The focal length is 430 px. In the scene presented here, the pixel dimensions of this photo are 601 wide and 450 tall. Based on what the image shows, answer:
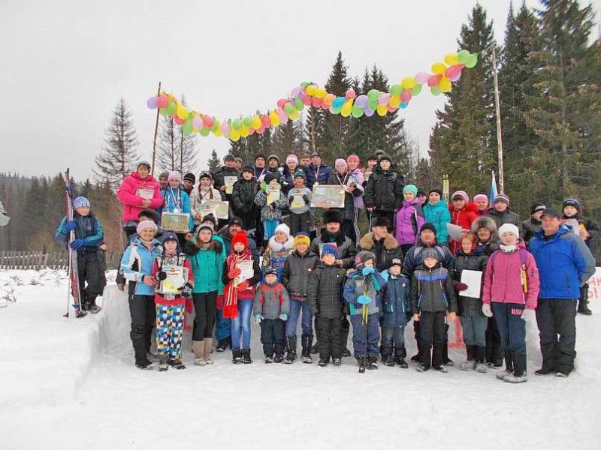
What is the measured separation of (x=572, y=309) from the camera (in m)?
5.97

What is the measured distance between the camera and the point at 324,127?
33.1 meters

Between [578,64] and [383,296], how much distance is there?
72.5 ft

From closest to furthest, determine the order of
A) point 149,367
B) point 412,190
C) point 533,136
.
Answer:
point 149,367 < point 412,190 < point 533,136

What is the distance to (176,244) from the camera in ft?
21.7

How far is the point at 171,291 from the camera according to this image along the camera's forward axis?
6383mm

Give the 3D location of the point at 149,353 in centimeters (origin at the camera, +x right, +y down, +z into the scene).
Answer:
(-248, 212, 701)

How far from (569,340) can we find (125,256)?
21.6ft

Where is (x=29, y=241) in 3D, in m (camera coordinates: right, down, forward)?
(-38.41, 2.29, 60.31)

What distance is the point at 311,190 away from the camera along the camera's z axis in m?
9.10

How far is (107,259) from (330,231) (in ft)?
70.3

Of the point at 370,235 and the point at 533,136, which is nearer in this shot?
the point at 370,235

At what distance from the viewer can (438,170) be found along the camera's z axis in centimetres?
3272

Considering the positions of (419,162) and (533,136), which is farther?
(419,162)

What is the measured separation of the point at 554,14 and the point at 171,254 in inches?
1008

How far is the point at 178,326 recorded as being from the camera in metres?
6.53

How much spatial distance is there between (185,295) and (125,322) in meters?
1.71

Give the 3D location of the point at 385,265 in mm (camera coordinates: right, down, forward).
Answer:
(1405, 668, 7070)

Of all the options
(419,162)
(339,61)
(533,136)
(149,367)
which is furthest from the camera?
(419,162)

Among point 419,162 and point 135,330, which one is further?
point 419,162

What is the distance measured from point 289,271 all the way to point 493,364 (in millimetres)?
3572

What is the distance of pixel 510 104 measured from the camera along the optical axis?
27156mm

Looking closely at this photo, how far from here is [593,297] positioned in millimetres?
9117
